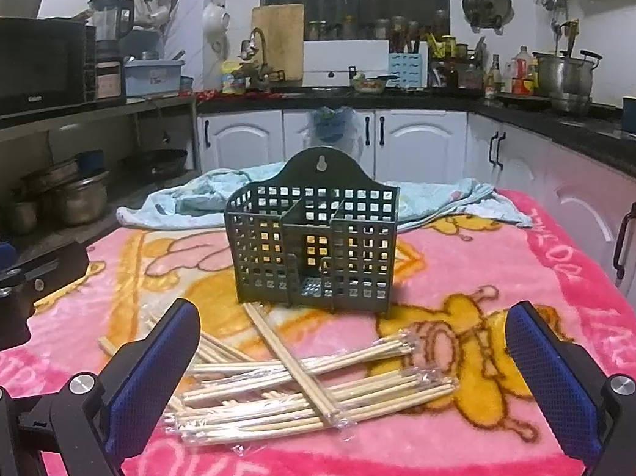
> Which horizontal direction does the light-blue towel near (189,206) take toward the grey grid utensil holder near (314,231) in this image, right or left? Answer in JSON.
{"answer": "right"}
> Is the grey grid utensil holder near (314,231) over 5.3 in across? Answer in JSON.
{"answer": true}
> Compared with the grey grid utensil holder near (314,231), is the light-blue towel near (189,206) farther from the camera or closer to it? Answer in JSON.
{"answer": "farther"}
